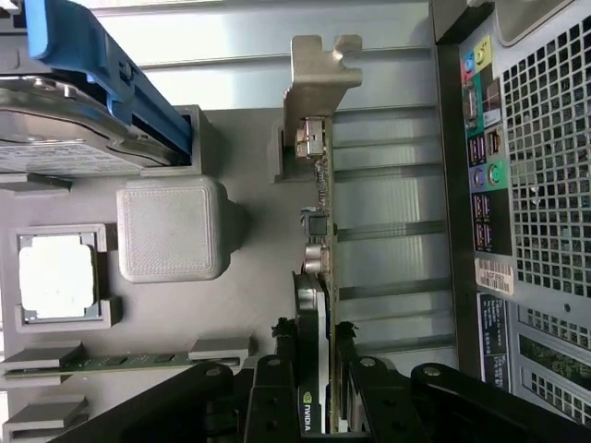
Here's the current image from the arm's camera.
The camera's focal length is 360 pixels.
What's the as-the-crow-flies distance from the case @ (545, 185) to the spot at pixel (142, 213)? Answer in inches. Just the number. 6.8
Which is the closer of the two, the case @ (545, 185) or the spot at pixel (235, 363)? case @ (545, 185)
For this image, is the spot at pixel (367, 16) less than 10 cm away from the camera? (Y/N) N
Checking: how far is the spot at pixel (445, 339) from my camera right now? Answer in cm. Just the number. 24.9
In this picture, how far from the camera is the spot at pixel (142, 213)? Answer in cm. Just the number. 9.7
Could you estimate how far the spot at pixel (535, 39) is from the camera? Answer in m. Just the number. 0.167
